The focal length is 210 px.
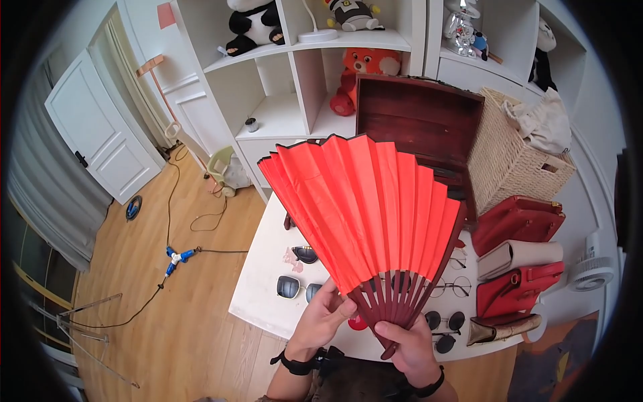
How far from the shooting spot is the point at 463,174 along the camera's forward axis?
1.742ft

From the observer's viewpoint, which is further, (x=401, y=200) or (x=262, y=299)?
(x=262, y=299)

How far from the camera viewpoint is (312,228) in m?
0.227

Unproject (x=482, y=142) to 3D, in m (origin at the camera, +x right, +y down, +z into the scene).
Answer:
(0.485, -0.173, 0.446)

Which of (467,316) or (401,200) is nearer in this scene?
(401,200)

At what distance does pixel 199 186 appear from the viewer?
1.713 metres

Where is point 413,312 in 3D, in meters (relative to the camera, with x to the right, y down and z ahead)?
(0.134, 0.160, 0.239)

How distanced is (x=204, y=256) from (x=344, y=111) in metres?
1.338

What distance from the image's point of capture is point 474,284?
373 mm

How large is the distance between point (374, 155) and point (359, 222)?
10.4 centimetres

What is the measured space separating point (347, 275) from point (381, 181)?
0.141m

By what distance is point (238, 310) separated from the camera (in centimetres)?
42.4

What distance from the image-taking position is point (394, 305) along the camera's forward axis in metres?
0.238

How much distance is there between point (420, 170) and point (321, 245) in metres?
0.238

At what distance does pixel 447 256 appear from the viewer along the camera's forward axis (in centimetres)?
28.7

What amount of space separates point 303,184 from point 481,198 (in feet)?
1.734

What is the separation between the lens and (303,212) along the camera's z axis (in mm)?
229

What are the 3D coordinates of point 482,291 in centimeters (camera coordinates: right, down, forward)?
(39.4, 22.0, 34.1)

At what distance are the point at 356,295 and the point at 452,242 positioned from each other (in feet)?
0.680

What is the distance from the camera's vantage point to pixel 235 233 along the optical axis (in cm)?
137.7
